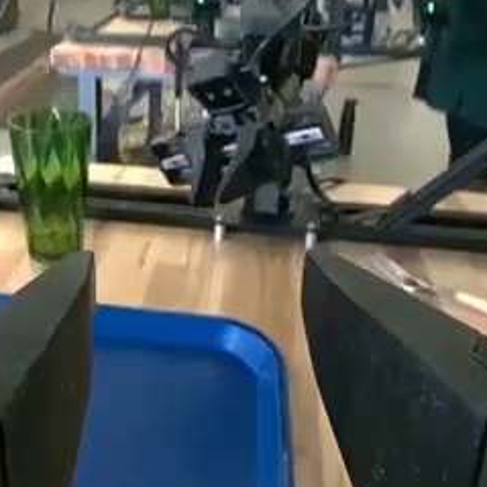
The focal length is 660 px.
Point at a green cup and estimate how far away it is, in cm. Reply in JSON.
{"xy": [53, 131], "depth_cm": 69.6}
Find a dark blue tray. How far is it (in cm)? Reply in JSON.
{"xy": [186, 451], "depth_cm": 48.1}
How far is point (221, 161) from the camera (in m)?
0.636
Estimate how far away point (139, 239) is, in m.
0.799
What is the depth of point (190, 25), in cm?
215.5
